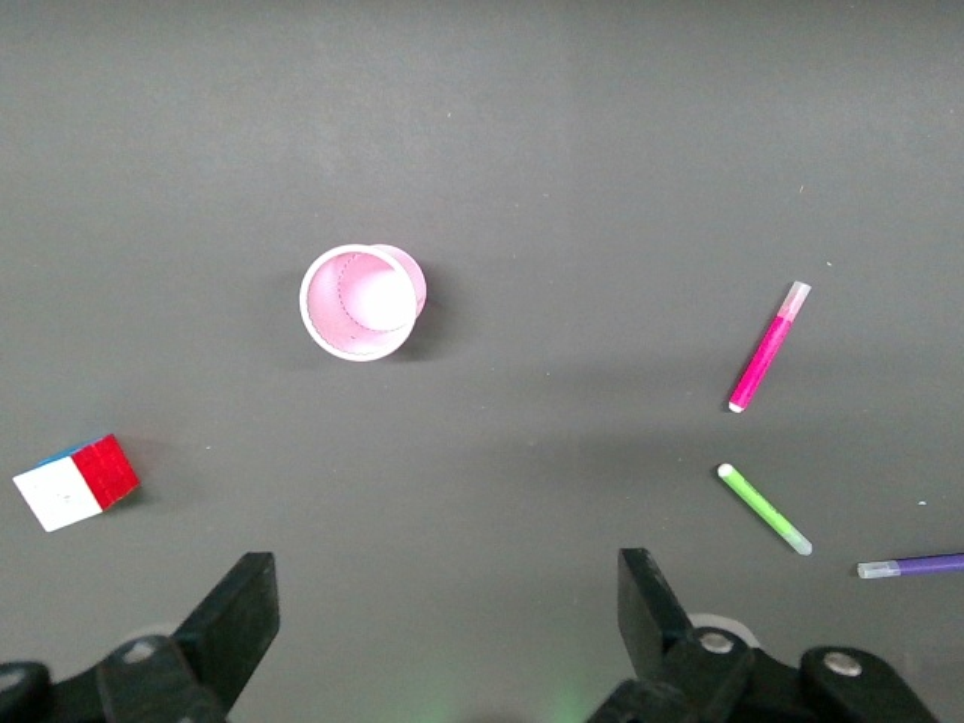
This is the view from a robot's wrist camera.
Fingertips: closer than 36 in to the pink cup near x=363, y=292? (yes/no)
Yes
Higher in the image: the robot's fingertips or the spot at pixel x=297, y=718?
The robot's fingertips
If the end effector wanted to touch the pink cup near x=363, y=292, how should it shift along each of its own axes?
Left by 4.1 in, up by 3.9 in and forward by 15.2 in
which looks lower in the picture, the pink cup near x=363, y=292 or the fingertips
The fingertips
